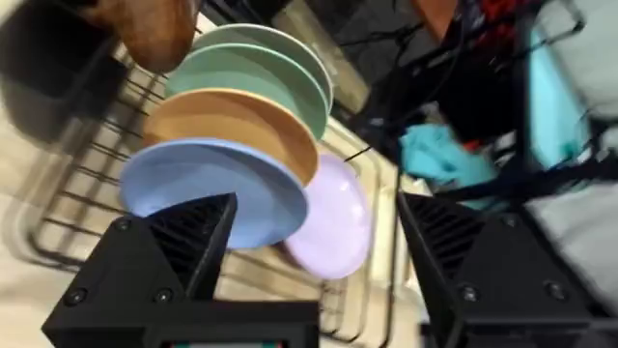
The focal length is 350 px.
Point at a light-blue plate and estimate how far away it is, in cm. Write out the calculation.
Position in the image: (191, 168)
Opposite edges: (130, 159), (304, 220)
Size in pixels = sqrt((304 - 130)^2 + (220 - 159)^2) = 184 px
Real size: about 15.9 cm
Depth = focal length * real size / size in pixels = 350 * 15.9 / 184 = 30.2 cm
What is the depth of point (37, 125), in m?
0.282
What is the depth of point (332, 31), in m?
2.256
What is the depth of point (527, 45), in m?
2.164
